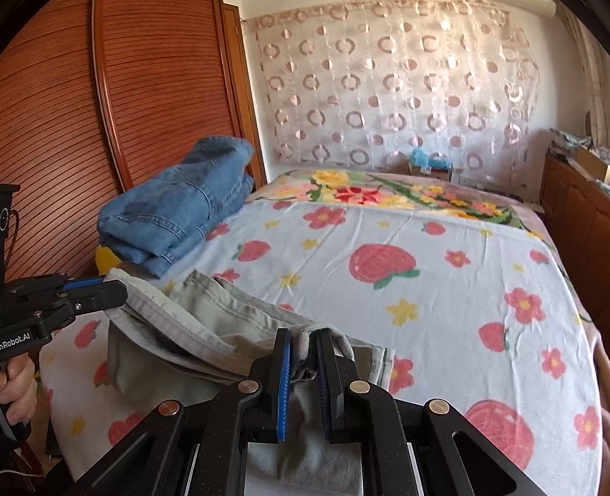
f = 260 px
What's the z-distance of point (94, 387) from the camera, in centimetres? Answer in JSON. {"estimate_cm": 17.6}
I'd like to know which is nearer the camera: point (422, 308) or point (355, 263). Answer in JSON. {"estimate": "point (422, 308)"}
Is point (345, 480) in excess of 20 centimeters from the lens? Answer in JSON. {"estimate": false}
how much deeper in the frame is point (102, 410) than point (408, 467)
(in centimetres) Answer in JSON. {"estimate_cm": 11.4}
